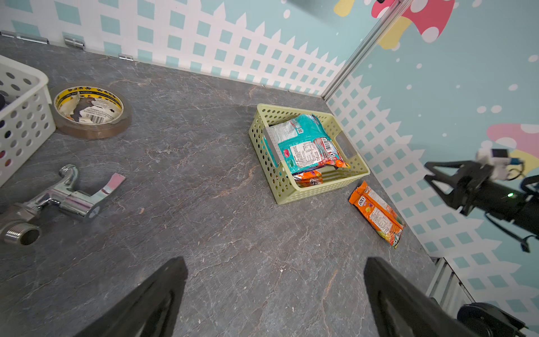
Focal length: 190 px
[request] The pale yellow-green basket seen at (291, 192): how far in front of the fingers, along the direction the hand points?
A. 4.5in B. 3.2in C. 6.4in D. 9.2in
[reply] D
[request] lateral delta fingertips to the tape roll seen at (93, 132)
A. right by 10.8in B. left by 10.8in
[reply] B
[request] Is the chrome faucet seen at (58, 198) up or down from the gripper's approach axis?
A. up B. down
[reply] B
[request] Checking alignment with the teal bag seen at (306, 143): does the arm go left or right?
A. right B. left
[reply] A
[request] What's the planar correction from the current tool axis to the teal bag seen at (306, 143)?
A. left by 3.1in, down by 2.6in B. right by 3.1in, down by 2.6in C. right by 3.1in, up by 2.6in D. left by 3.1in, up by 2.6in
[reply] B
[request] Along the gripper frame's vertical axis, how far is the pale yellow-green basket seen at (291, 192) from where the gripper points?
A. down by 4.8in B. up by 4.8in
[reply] A
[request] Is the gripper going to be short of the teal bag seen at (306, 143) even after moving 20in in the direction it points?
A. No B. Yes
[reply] A
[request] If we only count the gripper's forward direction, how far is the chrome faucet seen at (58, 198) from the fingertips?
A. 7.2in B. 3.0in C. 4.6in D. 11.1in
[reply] C
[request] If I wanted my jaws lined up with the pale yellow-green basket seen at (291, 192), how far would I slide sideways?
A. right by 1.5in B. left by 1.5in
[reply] A
